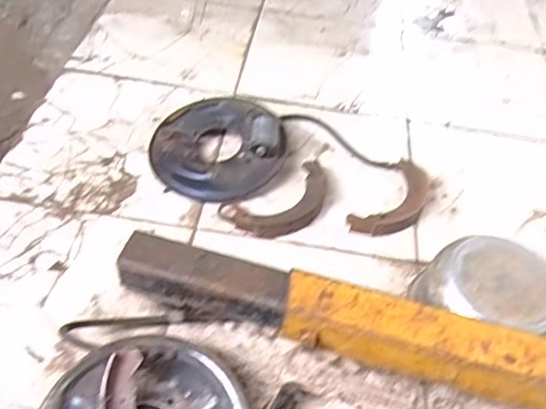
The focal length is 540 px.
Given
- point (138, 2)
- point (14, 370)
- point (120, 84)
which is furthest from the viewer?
point (138, 2)

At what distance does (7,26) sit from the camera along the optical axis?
50.64 inches

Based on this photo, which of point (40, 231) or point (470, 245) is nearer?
point (470, 245)

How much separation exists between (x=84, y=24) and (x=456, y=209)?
977 mm

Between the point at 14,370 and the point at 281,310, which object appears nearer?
the point at 281,310

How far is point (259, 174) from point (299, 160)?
0.102m

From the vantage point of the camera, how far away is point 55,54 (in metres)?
1.236

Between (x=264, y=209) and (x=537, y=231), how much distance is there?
20.65 inches

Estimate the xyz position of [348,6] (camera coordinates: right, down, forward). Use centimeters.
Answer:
(21.5, -56.6, 152.5)

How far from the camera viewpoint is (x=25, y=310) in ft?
2.717

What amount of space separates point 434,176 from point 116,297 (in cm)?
66.2

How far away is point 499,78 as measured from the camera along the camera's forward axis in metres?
1.339

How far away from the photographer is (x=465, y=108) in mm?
1239

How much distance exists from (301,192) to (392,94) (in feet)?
1.348

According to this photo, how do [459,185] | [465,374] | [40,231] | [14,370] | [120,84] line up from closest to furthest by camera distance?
[465,374] < [14,370] < [40,231] < [459,185] < [120,84]

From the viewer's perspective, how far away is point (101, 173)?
1.031 m

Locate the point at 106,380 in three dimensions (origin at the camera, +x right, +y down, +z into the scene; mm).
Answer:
(-201, 214, 652)

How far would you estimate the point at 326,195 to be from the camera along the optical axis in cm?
102.1

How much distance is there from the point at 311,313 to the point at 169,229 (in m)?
0.377

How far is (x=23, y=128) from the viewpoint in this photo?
1.083 metres

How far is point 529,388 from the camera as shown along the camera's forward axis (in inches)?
25.91

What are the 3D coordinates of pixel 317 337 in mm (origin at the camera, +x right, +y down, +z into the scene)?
(58, 172, 692)

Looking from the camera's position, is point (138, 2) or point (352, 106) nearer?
point (352, 106)
